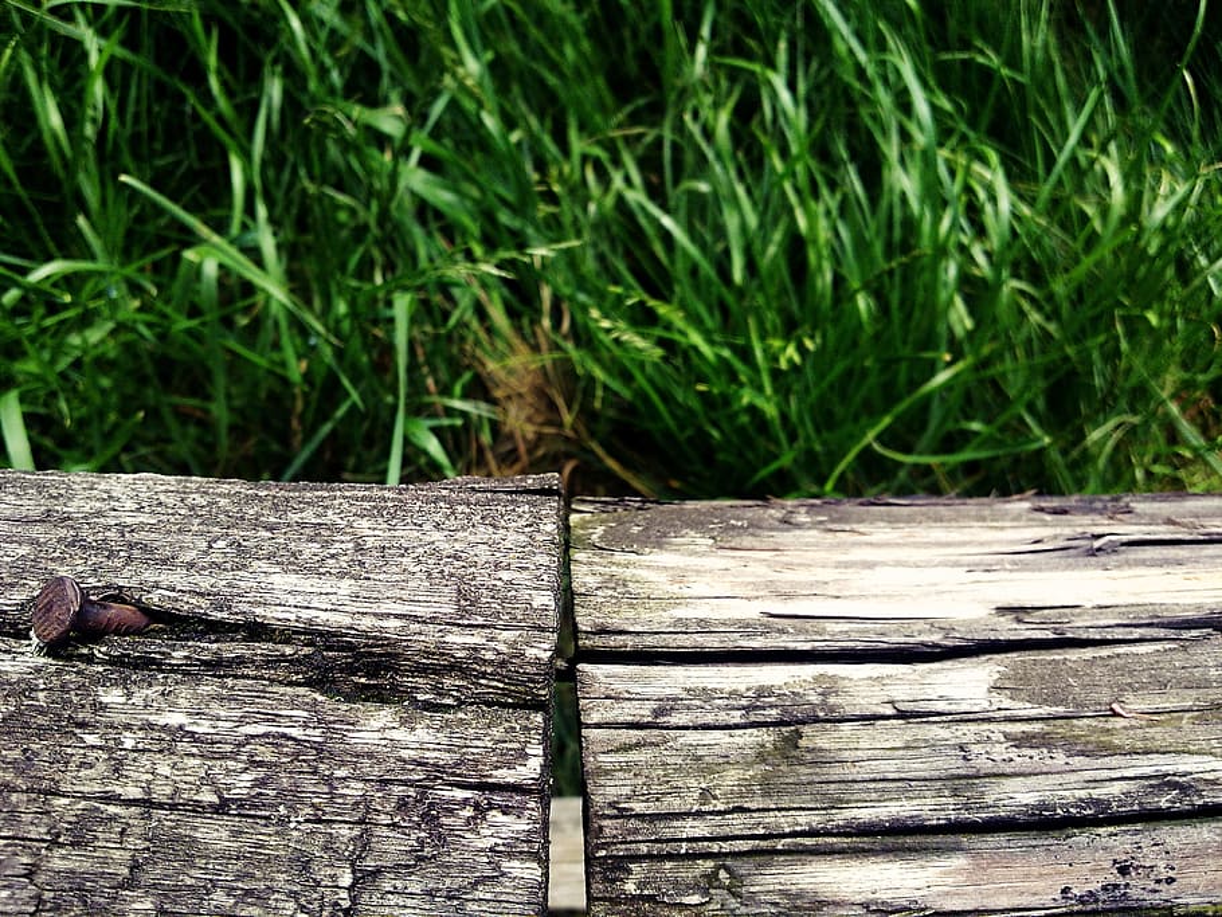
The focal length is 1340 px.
| distance camera to the rusty nail near [78, 614] | 21.5 centimeters |
